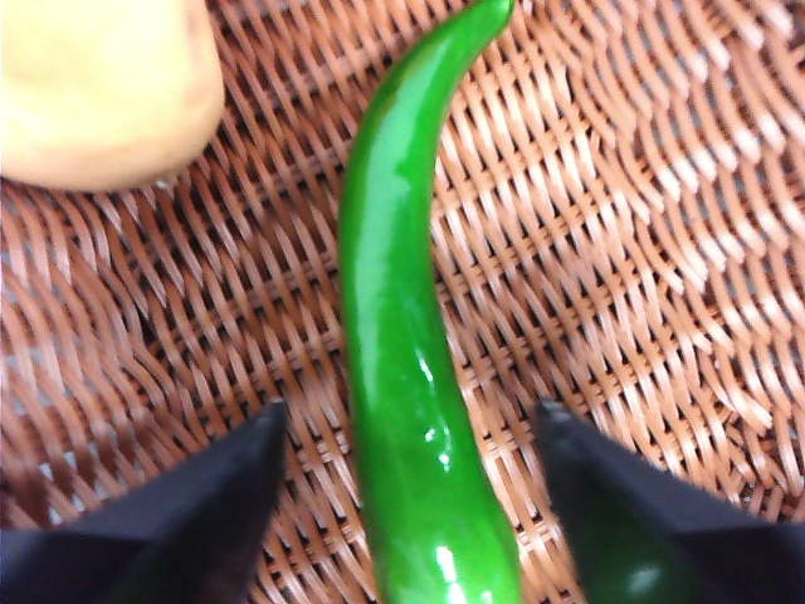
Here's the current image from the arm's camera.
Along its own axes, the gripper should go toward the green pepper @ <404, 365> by 2mm left and 16mm up.
